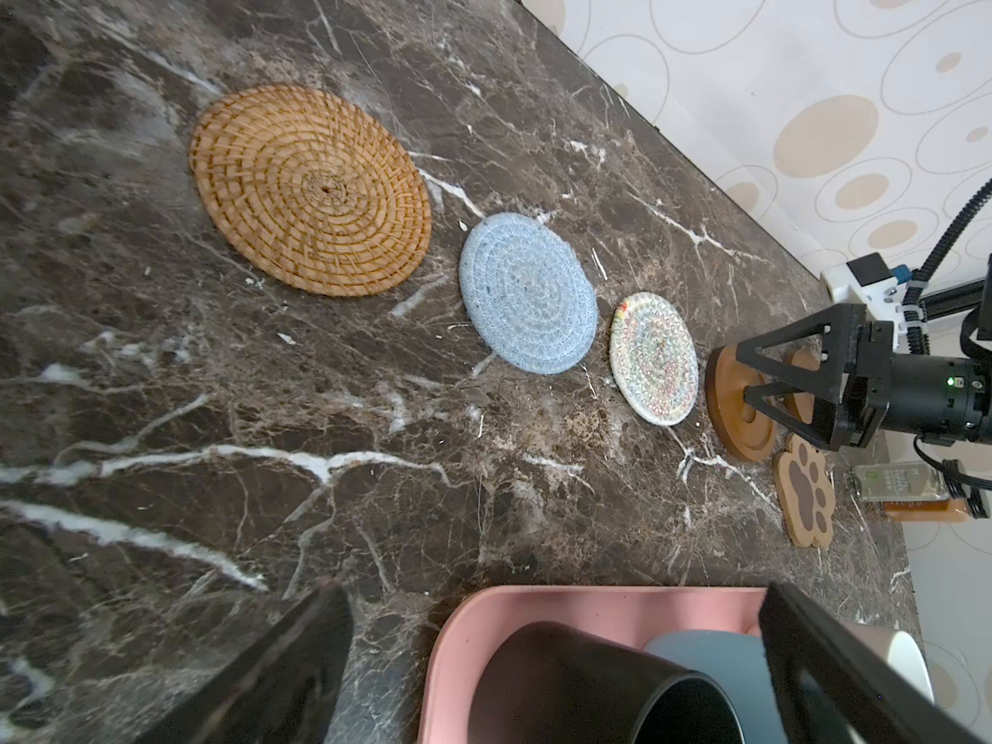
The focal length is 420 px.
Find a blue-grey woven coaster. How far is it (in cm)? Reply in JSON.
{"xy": [522, 280], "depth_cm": 27.5}
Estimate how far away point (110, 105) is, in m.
0.171
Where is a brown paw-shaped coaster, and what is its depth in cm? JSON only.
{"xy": [800, 473], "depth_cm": 45.8}
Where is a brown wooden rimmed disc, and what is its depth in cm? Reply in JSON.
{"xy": [746, 432], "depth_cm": 39.8}
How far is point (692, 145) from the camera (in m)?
0.507
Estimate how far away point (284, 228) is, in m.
0.195
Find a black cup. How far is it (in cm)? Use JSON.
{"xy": [568, 688], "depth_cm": 16.9}
